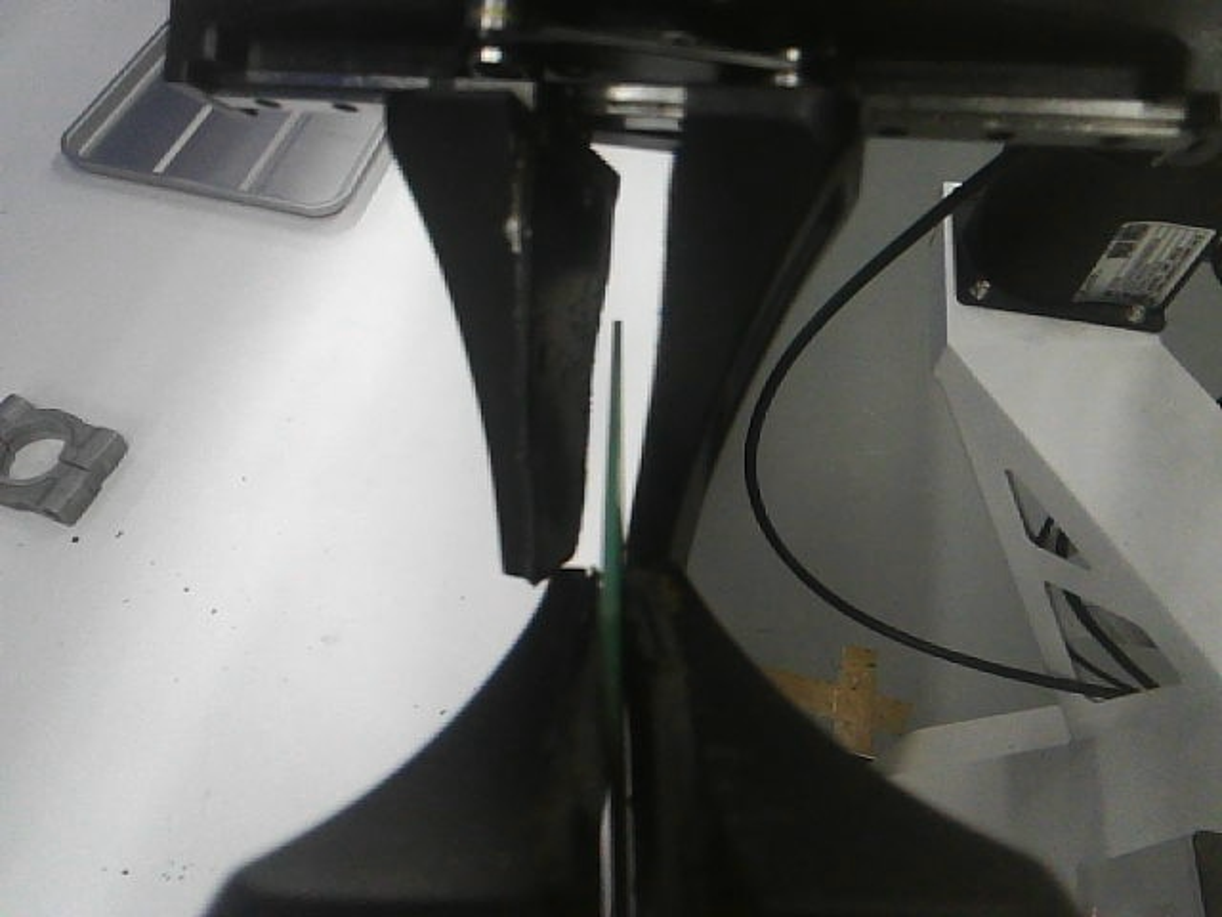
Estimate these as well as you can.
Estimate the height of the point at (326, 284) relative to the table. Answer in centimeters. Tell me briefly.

It's 0.0 centimeters up.

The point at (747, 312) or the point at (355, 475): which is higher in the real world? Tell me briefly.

The point at (747, 312) is higher.

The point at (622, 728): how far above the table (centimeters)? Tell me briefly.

It's 21.1 centimeters up.

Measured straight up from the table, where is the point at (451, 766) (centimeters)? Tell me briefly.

Its height is 23.8 centimeters.

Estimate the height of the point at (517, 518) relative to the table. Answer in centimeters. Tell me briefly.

It's 19.6 centimeters up.

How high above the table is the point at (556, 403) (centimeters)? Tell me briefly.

Its height is 20.5 centimeters.

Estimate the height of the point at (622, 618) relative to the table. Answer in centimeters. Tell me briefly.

Its height is 21.0 centimeters.

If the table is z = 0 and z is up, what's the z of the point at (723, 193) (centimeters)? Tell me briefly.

Its height is 23.7 centimeters.

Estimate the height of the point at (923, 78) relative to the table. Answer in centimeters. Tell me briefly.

It's 24.7 centimeters up.

